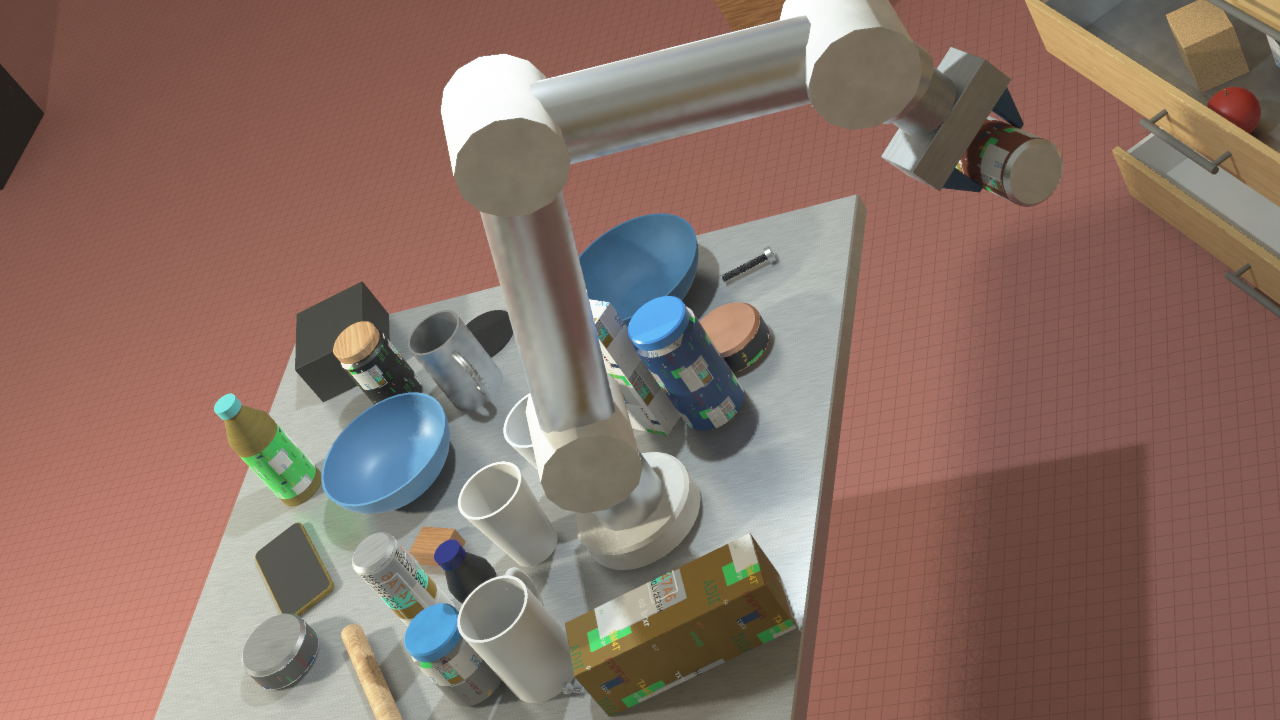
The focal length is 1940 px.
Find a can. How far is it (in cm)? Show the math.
Pixel: (1012, 163)
Endpoints: (971, 142), (1057, 185)
Size in the image = √((1057 - 971)² + (185 - 142)²) = 96 px
Real size ≈ 9.1 cm
Distance from the camera = focal length × real size / size in the image = 1940 × 9.1 / 96 = 183.9 cm
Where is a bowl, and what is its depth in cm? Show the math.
Pixel: (387, 454)
Endpoints: (339, 504), (439, 405)
Size in the image = √((439 - 339)² + (504 - 405)²) = 141 px
Real size ≈ 16.7 cm
Distance from the camera = focal length × real size / size in the image = 1940 × 16.7 / 141 = 229.8 cm
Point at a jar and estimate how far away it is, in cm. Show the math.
Pixel: (374, 363)
Endpoints: (345, 329), (398, 394)
Size in the image = √((398 - 345)² + (394 - 329)²) = 84 px
Real size ≈ 10.3 cm
Distance from the camera = focal length × real size / size in the image = 1940 × 10.3 / 84 = 237.9 cm
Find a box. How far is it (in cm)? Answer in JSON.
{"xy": [325, 333], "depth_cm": 249.1}
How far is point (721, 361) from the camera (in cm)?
209.5
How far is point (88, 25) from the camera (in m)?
5.400
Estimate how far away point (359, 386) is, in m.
2.390
